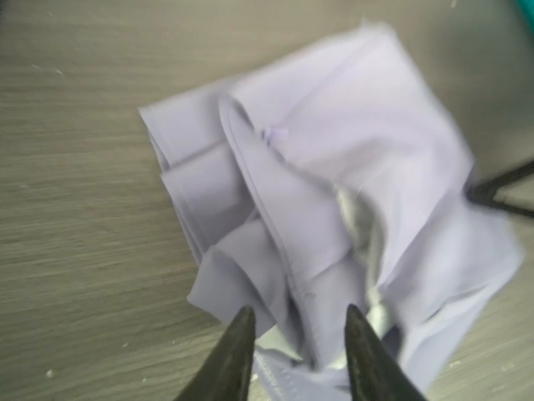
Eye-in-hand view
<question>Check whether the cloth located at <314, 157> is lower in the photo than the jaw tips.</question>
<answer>no</answer>
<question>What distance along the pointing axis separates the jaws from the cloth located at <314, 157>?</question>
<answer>approximately 3.7 inches</answer>
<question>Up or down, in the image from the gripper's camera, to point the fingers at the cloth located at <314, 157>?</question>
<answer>up</answer>
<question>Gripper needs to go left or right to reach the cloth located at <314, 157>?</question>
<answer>right</answer>
